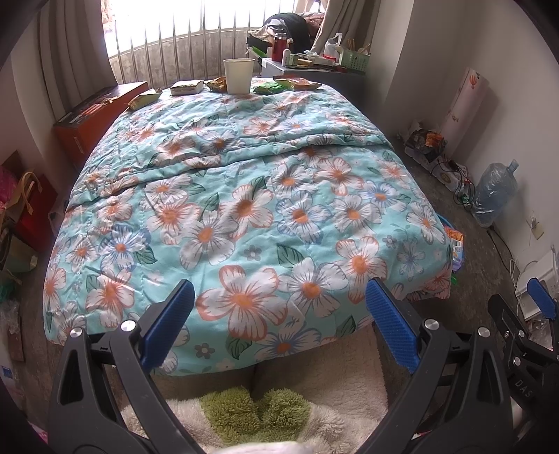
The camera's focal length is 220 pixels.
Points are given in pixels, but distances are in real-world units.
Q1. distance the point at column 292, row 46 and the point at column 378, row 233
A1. 1.51 meters.

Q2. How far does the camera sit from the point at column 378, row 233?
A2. 0.24 meters.

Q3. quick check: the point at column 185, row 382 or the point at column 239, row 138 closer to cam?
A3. The point at column 185, row 382.

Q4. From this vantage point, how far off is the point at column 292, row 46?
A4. 1.12 meters.

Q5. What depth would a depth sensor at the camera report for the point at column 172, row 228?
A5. 0.22 meters.

